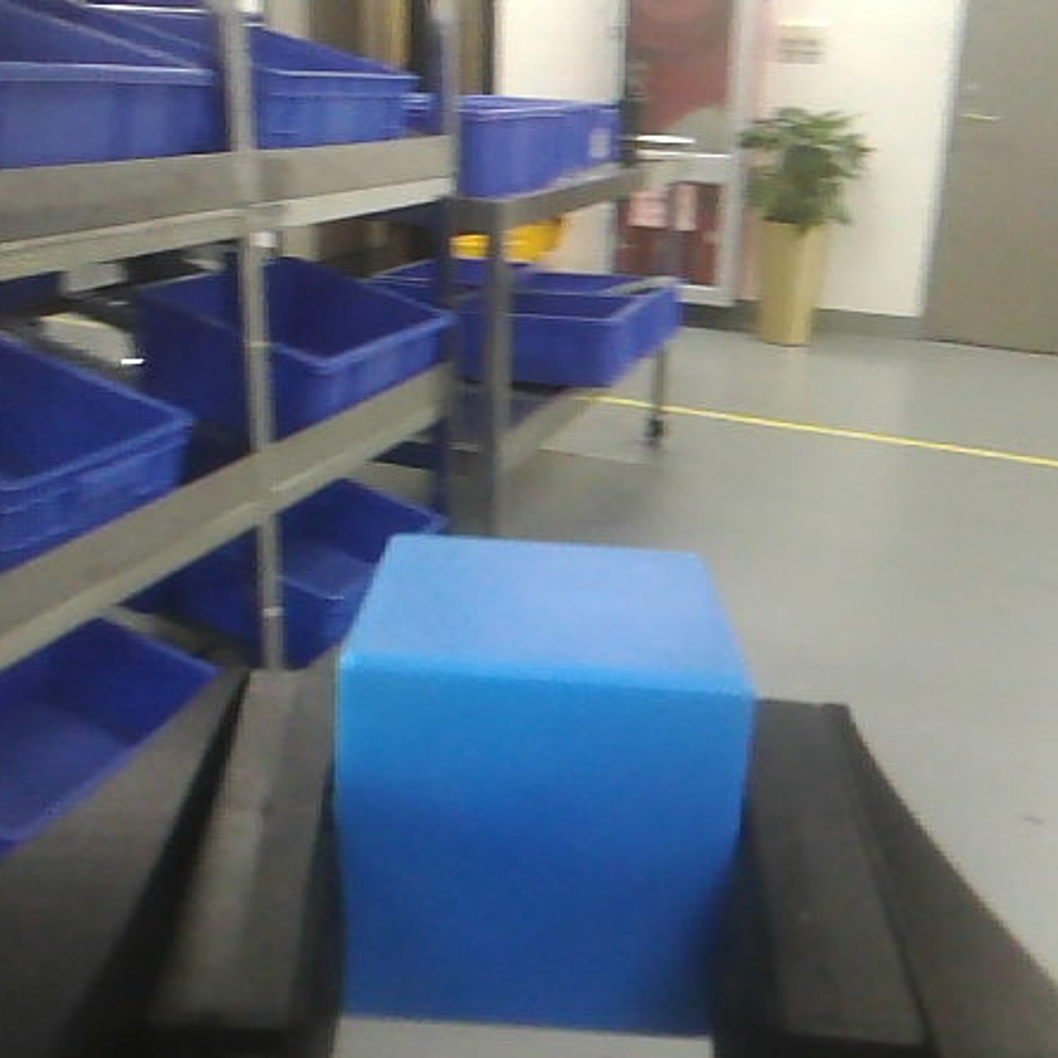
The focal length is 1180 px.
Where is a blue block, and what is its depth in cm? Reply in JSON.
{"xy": [548, 695], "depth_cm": 9.3}
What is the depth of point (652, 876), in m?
0.098
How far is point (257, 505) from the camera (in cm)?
173.9
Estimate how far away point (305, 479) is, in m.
1.865
